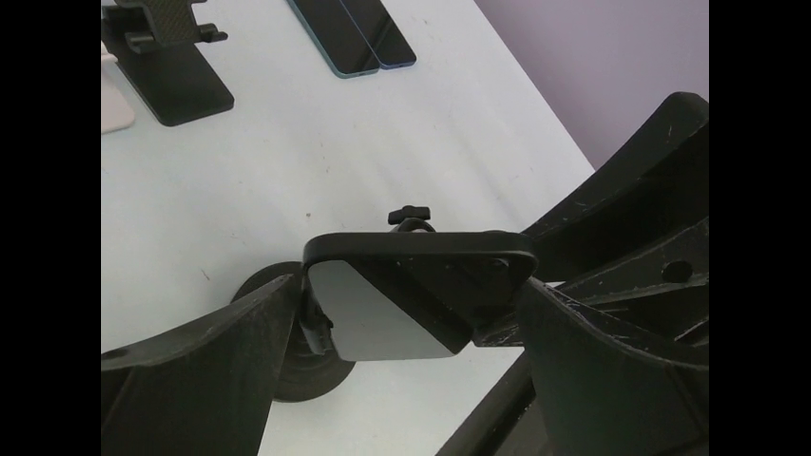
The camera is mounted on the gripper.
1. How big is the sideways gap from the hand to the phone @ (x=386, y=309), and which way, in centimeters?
0.7 left
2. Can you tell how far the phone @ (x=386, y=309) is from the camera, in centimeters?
14.4
